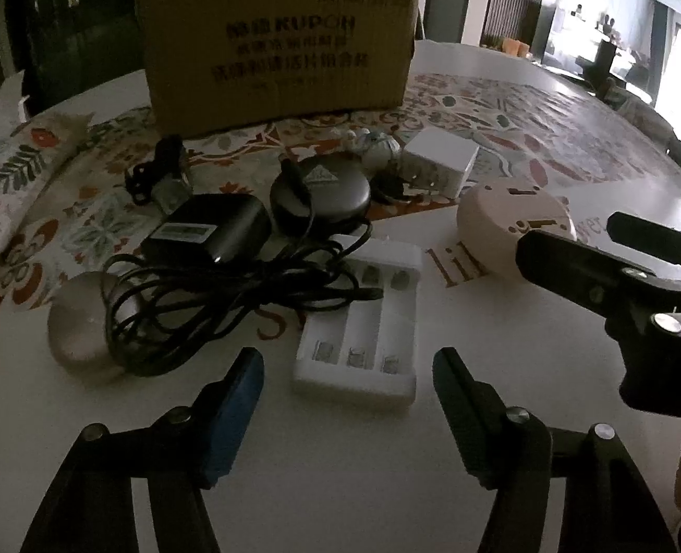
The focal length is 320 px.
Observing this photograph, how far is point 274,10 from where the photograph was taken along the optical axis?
16.5cm

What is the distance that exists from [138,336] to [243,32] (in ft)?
0.678

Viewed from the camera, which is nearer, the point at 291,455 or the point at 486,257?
the point at 291,455

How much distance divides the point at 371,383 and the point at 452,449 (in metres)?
0.044

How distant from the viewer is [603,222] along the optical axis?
0.659 ft

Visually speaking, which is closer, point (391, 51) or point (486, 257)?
point (486, 257)

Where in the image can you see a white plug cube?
(439,161)

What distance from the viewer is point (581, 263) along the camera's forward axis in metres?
0.076

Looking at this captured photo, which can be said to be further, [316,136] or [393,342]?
[316,136]

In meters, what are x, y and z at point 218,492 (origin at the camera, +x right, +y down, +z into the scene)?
(-0.046, 0.080, 0.093)

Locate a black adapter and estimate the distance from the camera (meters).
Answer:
(210, 229), 0.123 meters

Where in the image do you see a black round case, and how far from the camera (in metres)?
(320,193), 0.153 metres

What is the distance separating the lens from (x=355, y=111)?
0.889ft

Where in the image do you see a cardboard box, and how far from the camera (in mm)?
[273, 42], 186 mm

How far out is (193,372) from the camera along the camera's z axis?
0.122 meters

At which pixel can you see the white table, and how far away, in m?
(351, 489), 0.098 m

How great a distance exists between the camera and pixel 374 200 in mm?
191

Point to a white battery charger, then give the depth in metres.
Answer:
(361, 328), 0.129 metres

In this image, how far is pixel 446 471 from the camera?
0.332 ft

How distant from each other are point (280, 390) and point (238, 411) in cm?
3.5

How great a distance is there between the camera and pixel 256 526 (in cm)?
8.7

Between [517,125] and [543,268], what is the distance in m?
0.302

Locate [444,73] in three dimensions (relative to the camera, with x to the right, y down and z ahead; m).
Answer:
(0.158, -0.312, 0.402)
